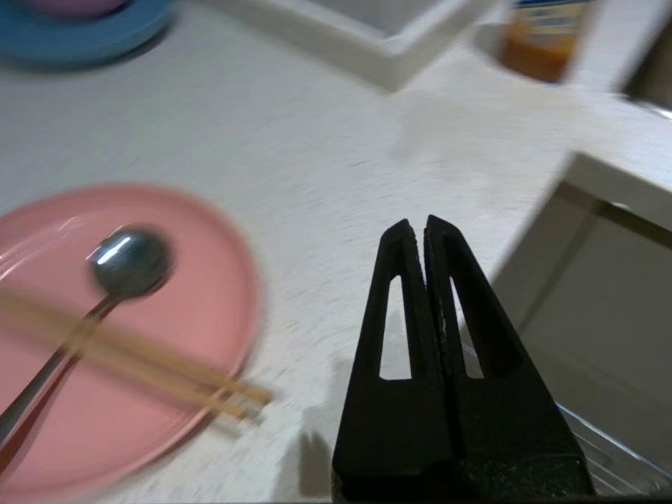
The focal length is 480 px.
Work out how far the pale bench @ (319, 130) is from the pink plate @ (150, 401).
Just about 263 millimetres.
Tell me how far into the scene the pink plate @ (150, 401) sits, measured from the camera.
Close to 264 millimetres.
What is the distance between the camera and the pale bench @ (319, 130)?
I'd say 427 millimetres.
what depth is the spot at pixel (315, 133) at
Around 424 millimetres.
